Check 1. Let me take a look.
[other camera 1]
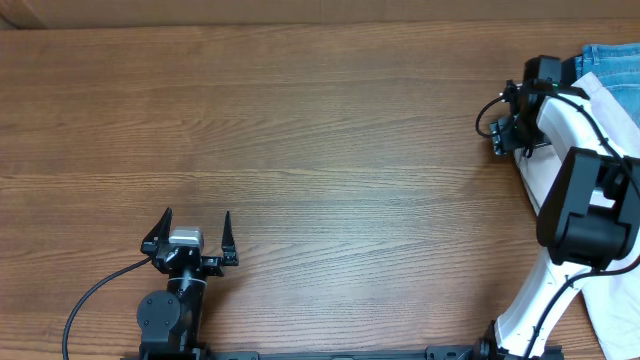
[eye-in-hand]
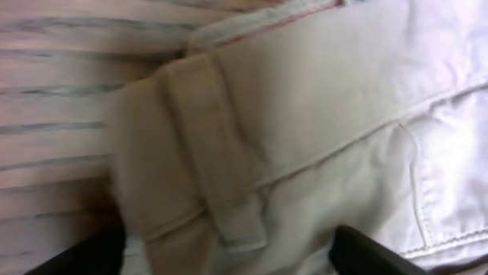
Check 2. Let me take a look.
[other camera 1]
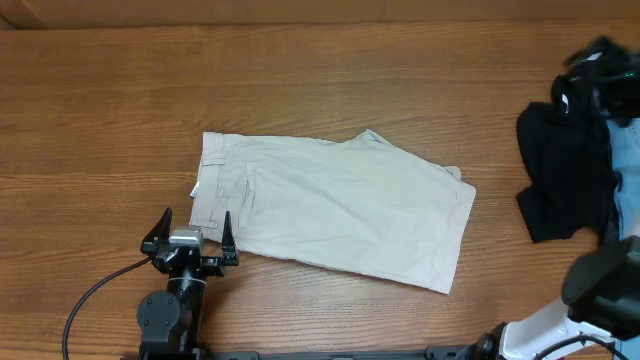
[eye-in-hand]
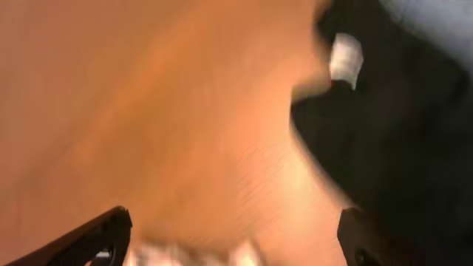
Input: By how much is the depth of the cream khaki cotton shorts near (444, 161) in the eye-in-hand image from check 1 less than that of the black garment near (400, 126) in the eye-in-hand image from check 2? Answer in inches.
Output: 6.8in
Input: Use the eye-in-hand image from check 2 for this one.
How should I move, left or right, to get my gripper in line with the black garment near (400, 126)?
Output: right
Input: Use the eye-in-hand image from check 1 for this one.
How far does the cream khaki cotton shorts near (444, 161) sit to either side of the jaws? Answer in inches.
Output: right by 2.9in
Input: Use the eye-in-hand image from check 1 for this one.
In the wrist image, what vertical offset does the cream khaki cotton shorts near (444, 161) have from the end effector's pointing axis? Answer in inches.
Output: up by 1.2in
